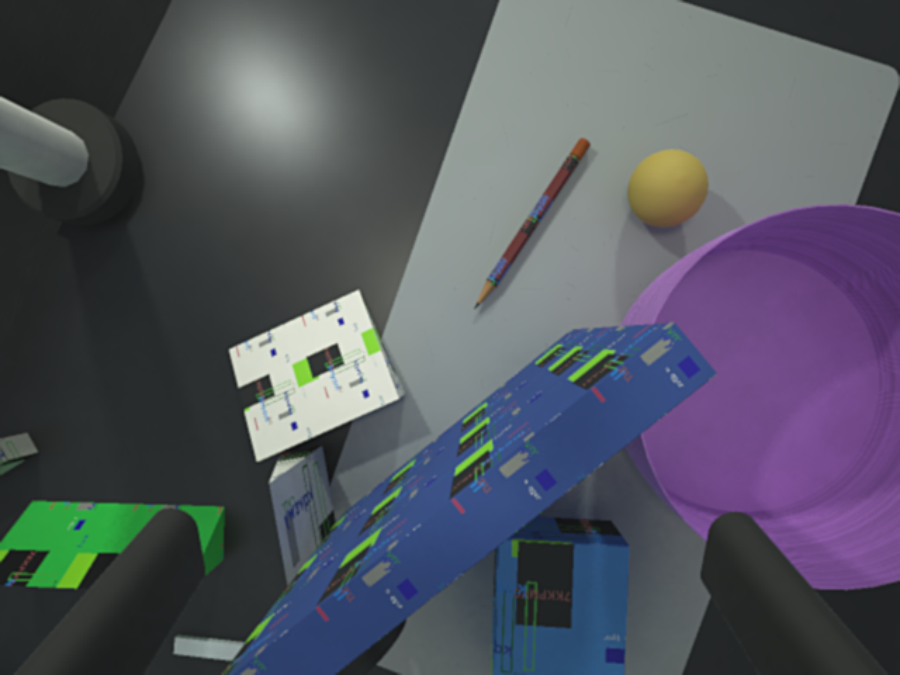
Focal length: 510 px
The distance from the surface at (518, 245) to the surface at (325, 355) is 16.1 centimetres.
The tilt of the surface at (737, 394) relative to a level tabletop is 0°.
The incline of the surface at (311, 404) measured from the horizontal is 19°.
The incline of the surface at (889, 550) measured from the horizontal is 89°.
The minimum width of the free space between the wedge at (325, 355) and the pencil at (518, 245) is 7.3 centimetres.
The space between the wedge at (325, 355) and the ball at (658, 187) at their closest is 20.0 centimetres.
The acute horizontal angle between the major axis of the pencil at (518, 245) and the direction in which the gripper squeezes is 57°.
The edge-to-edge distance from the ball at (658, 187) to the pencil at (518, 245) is 3.8 centimetres.
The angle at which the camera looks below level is 87°.
